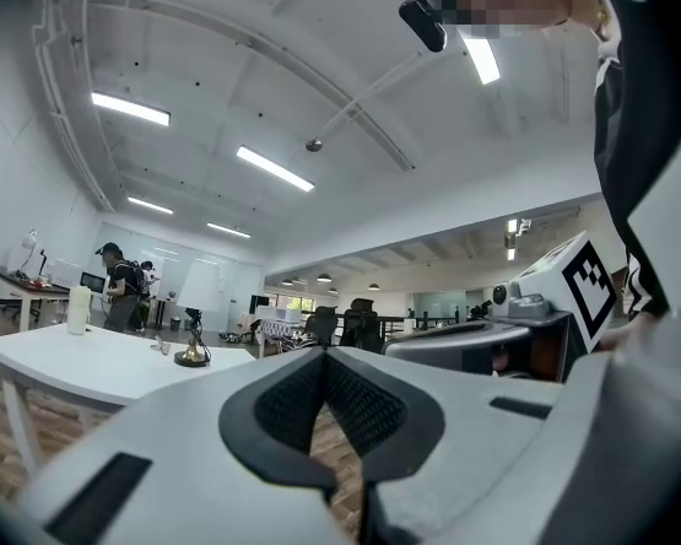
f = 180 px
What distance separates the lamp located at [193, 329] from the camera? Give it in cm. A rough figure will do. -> Looks like 56 centimetres.
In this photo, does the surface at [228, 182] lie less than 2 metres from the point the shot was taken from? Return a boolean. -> False
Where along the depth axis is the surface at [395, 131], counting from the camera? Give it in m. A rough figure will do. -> That's 2.23 metres.
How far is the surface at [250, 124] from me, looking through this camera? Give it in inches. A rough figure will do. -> Roughly 87 inches.
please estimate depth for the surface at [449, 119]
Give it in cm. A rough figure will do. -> The camera is 193 centimetres from the surface at [449, 119].
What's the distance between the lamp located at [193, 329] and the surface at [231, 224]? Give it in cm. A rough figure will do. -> Just about 592 centimetres.
